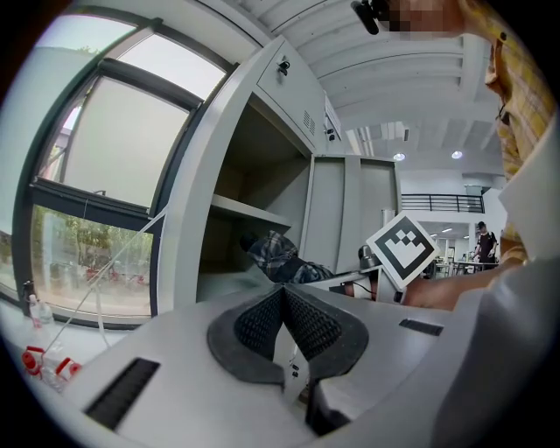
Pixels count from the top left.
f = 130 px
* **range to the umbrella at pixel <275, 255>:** 0.205 m
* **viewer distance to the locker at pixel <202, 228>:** 0.158 m
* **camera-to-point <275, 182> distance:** 0.497 m
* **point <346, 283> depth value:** 0.137 m
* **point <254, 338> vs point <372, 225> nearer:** point <254, 338>
